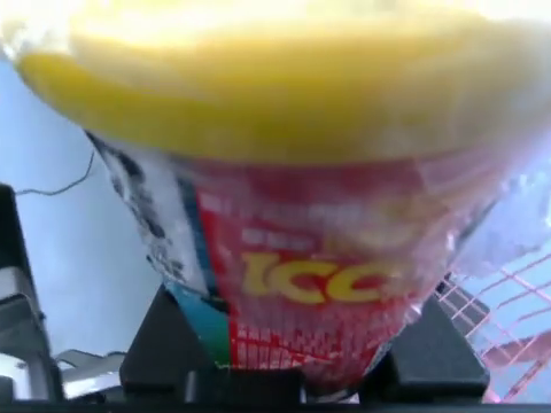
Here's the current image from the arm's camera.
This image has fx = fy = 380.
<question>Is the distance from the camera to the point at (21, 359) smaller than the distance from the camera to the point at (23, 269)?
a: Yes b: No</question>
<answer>a</answer>
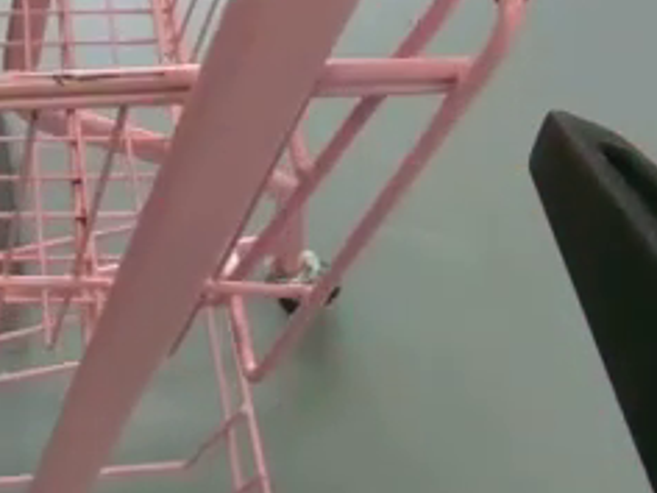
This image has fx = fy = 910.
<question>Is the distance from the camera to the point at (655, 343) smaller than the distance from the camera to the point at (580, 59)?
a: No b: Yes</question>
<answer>b</answer>
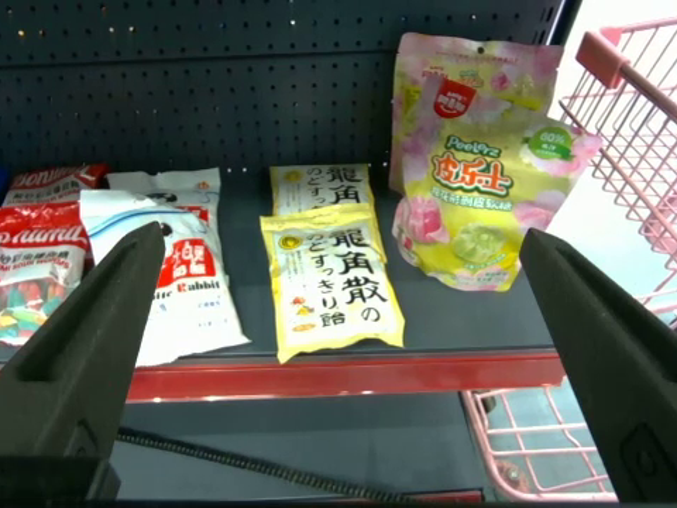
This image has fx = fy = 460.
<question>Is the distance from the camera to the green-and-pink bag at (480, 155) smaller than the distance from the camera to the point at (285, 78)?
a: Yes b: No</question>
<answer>a</answer>
